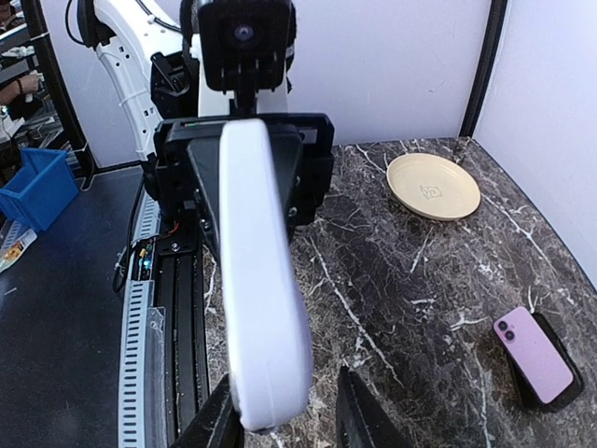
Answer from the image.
Relative to the end effector, the phone case located at (529,400) falls on the right.
Measured at the fingertips, my distance to the pink slab phone is 0.42 meters.
Moving straight along its axis, the tool tip reaches the level of the phone case located at (529,400) after 0.11 meters.
In the wrist view, the vertical jog that puts the tool tip in line with the phone case located at (529,400) is 0.26 meters down.
